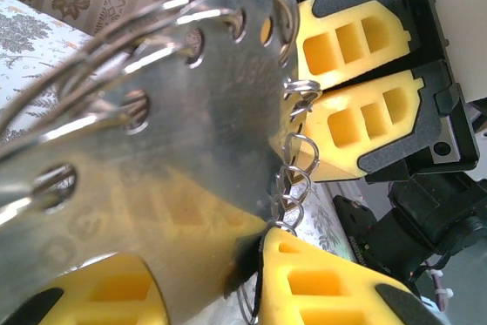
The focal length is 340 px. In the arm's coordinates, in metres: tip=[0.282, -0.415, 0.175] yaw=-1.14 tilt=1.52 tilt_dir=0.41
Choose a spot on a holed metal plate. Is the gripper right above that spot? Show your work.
Holed metal plate: pixel (191, 159)
Spot straight below the gripper: (217, 249)
Offset right in the picture ~ -0.022 m
Offset up in the picture ~ -0.011 m, after correcting for the viewing angle (in raw pixels, the point is above the landing spot)
Picture right, in the arm's axes = (cos(yaw), sin(yaw)) = (cos(-1.14), sin(-1.14)) = (0.418, -0.909)
Picture up, in the arm's axes = (-sin(yaw), cos(yaw)) = (0.909, 0.418)
Move = offset right * picture right + offset up * picture up = -0.022 * (0.418, -0.909) + (-0.011) * (0.909, 0.418) = (-0.019, 0.015) m
Goal = tip + move = (0.282, -0.415) + (-0.019, 0.015) = (0.263, -0.400) m
Length of the move = sqrt((-0.019)**2 + 0.015**2) = 0.024 m
Lined up (within 0.02 m)? 0.024 >= 0.02, so no
